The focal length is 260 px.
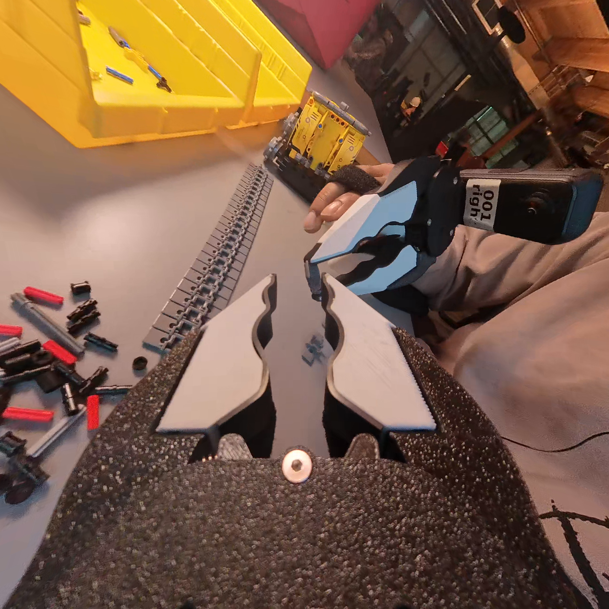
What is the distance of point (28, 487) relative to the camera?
0.103 m

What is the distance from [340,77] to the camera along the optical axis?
96.0 cm

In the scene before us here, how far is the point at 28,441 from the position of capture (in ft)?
0.367

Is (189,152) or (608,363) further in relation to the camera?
(189,152)

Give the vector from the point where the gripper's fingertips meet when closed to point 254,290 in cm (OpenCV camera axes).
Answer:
(-2.3, 0.8, -3.5)

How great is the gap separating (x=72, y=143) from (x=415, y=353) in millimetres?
284

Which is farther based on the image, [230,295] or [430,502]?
[230,295]

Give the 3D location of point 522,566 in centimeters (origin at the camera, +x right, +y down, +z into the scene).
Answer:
(3.4, 4.1, 4.0)

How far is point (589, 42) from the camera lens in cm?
392.3

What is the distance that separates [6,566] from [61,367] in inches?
2.91

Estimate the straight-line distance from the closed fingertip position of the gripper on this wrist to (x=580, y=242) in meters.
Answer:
0.368

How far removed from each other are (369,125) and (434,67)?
514.1cm

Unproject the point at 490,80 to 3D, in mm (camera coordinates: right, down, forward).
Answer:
(3266, -3946, 4493)

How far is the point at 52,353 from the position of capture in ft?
0.425

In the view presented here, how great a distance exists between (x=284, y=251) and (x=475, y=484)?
273 mm

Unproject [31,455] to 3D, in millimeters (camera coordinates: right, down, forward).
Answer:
(-116, 64, 108)

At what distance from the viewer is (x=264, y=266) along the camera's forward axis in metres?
0.266

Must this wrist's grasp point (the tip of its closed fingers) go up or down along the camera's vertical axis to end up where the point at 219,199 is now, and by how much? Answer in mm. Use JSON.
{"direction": "up", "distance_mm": 99}

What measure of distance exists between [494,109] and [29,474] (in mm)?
6991

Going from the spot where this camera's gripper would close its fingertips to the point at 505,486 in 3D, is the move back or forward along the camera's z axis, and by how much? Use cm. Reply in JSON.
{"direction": "back", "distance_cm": 10.0}

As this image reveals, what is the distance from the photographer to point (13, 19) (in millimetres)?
153

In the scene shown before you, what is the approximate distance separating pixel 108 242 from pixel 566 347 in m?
0.418

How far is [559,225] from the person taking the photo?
16.3cm

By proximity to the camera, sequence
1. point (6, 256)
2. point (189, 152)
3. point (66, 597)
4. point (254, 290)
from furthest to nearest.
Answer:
point (189, 152)
point (6, 256)
point (254, 290)
point (66, 597)

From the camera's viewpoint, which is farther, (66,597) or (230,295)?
(230,295)

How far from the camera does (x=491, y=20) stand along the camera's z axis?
3.947 m

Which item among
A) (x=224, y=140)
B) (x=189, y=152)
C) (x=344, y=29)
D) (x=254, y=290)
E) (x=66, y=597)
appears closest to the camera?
(x=66, y=597)
